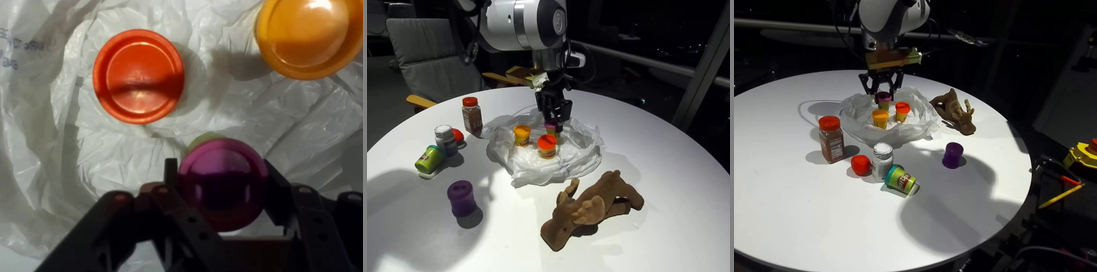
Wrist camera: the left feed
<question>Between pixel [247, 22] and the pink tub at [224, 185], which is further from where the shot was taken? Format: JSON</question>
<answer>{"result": "pixel [247, 22]"}</answer>
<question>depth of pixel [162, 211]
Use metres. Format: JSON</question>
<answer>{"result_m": 0.107}</answer>
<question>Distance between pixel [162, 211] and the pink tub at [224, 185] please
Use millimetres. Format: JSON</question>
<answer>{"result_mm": 51}</answer>
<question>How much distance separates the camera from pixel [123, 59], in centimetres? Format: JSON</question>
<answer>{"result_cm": 15.1}</answer>
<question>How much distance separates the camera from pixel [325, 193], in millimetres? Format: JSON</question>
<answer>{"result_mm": 208}</answer>
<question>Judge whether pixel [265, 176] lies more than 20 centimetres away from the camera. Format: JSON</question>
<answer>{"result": false}</answer>
